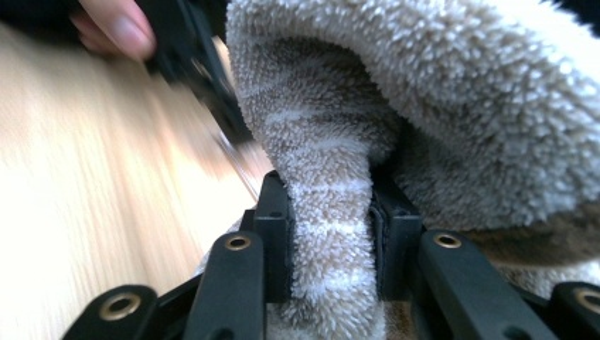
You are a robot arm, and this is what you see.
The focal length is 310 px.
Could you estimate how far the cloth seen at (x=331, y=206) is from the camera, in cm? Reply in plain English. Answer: Relative to the camera, the cloth seen at (x=331, y=206) sits at a depth of 8.0 centimeters.
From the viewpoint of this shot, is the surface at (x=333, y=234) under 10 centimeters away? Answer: Yes.
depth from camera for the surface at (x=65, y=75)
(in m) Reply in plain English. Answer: From the lens, the surface at (x=65, y=75) is about 0.193 meters away.
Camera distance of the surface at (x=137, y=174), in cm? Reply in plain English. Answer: The surface at (x=137, y=174) is at a depth of 17.4 centimeters.
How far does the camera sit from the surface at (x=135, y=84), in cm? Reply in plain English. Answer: In this image, the depth of the surface at (x=135, y=84) is roughly 21.4 centimeters.
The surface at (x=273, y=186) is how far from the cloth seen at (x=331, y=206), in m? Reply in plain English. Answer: The real-world distance between the cloth seen at (x=331, y=206) and the surface at (x=273, y=186) is approximately 0.019 meters.
